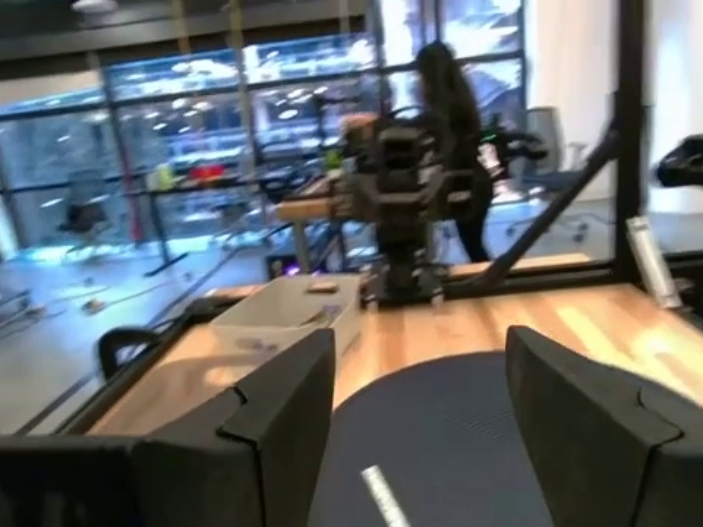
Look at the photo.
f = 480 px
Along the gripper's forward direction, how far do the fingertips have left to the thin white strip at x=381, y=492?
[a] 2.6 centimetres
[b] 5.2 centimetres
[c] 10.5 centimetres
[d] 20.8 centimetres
d
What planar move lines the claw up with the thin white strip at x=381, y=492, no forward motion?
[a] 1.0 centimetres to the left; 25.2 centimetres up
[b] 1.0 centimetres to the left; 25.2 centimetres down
b
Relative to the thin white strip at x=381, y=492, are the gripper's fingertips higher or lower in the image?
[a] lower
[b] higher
b
